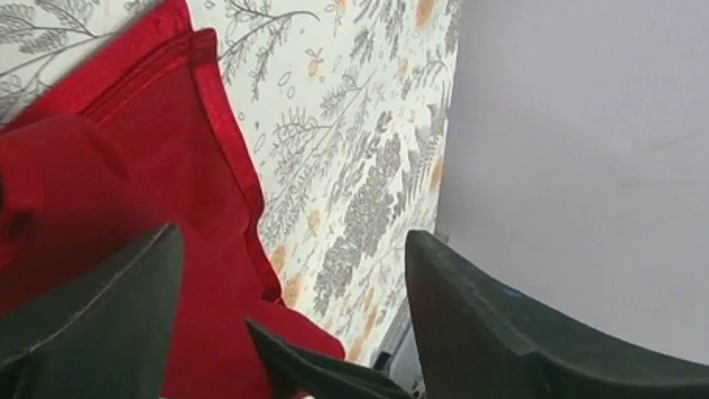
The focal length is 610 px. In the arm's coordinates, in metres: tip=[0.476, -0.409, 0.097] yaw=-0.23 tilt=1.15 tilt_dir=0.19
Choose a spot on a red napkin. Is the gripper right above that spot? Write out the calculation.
Red napkin: pixel (133, 145)
Going straight down, the gripper lands at: (135, 195)
Error right in the image ≈ 0.023 m
Error up in the image ≈ 0.001 m
Image right, in the arm's axes = (cos(yaw), sin(yaw)) = (cos(-0.23), sin(-0.23)) = (0.974, -0.228)
Image up, in the arm's axes = (-sin(yaw), cos(yaw)) = (0.228, 0.974)
Move = error right × image right + error up × image up = 0.023 × (0.974, -0.228) + 0.001 × (0.228, 0.974) = (0.023, -0.004) m
New position = tip + move = (0.476, -0.409) + (0.023, -0.004) = (0.499, -0.413) m
Distance to move = √(0.023² + (-0.004)²) = 0.023 m
Lined up (within 0.02 m)? 0.023 ≥ 0.02, so no
